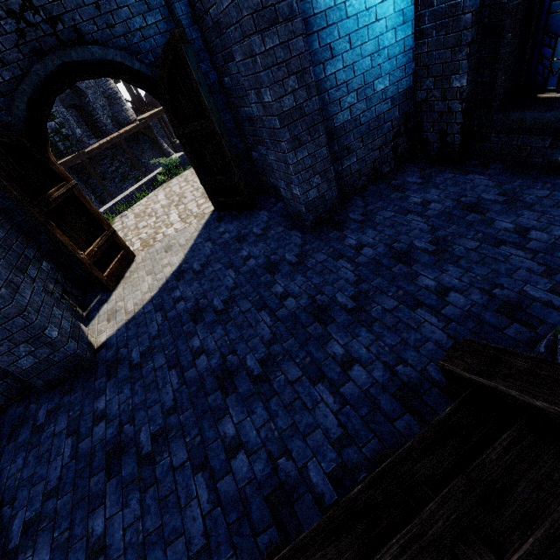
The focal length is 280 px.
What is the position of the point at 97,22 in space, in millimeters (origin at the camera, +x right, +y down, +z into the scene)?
(-3344, -4724, 5133)

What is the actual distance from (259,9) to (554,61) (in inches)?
166

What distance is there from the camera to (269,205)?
6.91m

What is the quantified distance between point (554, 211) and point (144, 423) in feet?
19.9

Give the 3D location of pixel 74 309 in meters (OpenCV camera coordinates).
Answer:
(-4.17, 0.60, 5.69)

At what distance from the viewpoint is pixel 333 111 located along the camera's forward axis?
488 centimetres

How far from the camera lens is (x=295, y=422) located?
288cm

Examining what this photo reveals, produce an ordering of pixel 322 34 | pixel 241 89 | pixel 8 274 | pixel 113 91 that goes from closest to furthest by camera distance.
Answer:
pixel 8 274, pixel 322 34, pixel 241 89, pixel 113 91

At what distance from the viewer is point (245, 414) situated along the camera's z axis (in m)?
3.12

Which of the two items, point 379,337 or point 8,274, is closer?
point 379,337

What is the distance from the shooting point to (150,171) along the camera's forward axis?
90.1 feet

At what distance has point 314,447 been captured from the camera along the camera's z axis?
2652 mm

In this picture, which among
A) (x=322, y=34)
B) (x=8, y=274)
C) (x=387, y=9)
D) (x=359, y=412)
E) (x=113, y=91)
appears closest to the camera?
(x=359, y=412)

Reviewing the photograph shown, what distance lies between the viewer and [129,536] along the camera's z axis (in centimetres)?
261

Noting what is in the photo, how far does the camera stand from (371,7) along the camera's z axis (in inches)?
173

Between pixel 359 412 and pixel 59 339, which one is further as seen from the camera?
pixel 59 339

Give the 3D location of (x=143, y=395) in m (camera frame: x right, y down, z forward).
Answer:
(-1.85, 1.57, 3.79)

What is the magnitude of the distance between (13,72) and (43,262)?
11.1ft

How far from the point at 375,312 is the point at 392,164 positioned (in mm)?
4024

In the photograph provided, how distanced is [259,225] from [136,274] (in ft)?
10.0

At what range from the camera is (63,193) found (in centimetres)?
557

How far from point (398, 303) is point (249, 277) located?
8.22 ft

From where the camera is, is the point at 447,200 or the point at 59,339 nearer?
the point at 59,339
